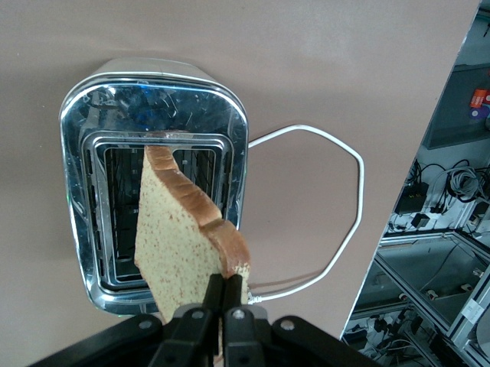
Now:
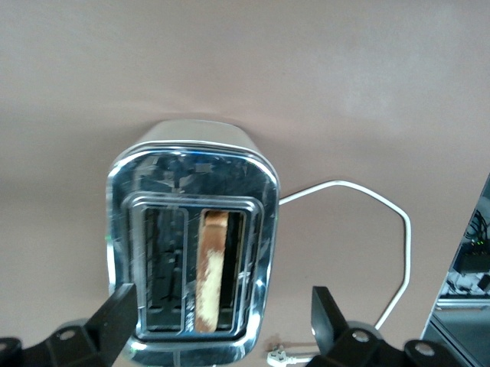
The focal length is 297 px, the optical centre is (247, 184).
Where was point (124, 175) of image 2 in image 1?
[78, 112]
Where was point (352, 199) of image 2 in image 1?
[312, 143]
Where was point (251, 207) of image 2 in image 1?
[221, 145]
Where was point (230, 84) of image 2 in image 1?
[186, 18]
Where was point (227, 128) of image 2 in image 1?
[187, 67]
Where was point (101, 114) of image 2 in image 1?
[34, 50]
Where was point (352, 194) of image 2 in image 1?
[312, 138]
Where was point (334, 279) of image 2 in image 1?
[294, 222]
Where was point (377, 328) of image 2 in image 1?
[333, 263]
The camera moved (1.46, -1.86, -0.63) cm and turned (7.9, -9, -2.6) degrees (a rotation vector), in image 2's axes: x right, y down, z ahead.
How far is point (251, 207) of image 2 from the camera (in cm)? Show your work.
In image 1: (221, 145)
Lens distortion: small
Corrected for the turn = (221, 145) rotated by (-7.9, 9, 2.6) degrees = (269, 186)
Disparity in y = 186 - 207 = -21 px
Pixels from centre = 186 - 184 = 2 px
Depth = (focal length * move down - pixels from centre * move ahead) / disparity = (297 * (-1.86) - 2 * (-0.63)) / (-21) = (-552.42 - (-1.26)) / (-21) = -551.16 / (-21) = 26.2 cm
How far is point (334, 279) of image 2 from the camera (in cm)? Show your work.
In image 1: (294, 222)
Lens distortion: small
Corrected for the turn = (294, 222) rotated by (-7.9, 9, 2.6) degrees = (343, 270)
Disparity in x = 343 - 334 = 9 px, too small to triangulate
Depth ≈ 52.5 cm
